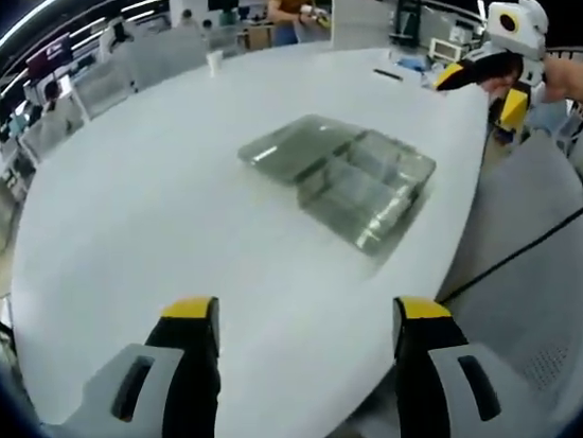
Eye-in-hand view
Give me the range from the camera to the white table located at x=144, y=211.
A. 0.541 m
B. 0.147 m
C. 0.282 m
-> C.
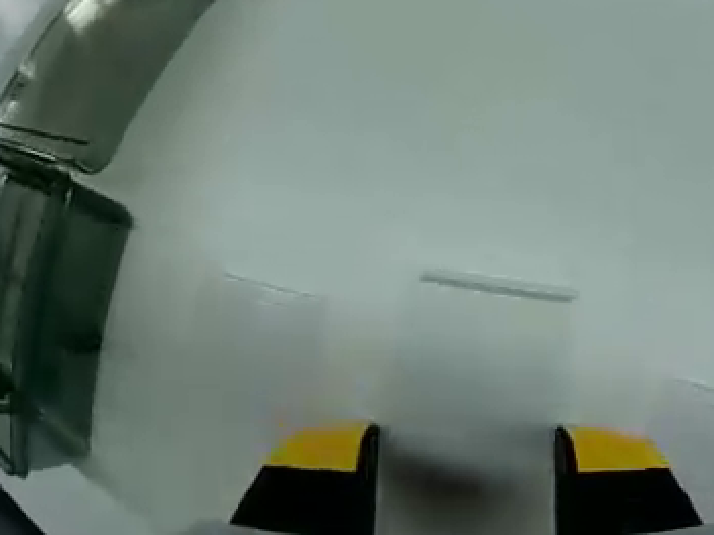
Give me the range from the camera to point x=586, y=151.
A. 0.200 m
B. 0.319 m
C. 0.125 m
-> C.
